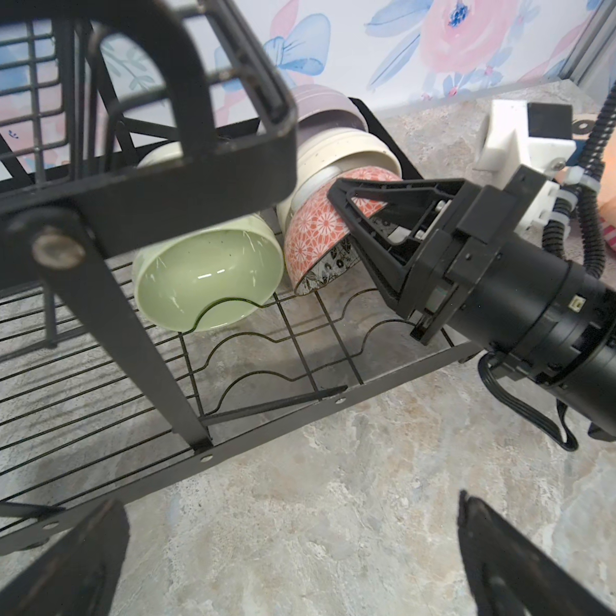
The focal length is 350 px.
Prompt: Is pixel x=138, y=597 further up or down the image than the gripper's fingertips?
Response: down

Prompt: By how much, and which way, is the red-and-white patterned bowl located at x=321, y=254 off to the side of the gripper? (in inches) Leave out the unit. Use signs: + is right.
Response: +0.7

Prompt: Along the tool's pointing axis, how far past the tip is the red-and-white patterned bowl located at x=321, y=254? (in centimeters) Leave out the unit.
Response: 15.9

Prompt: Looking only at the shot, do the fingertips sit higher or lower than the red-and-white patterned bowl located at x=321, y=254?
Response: lower

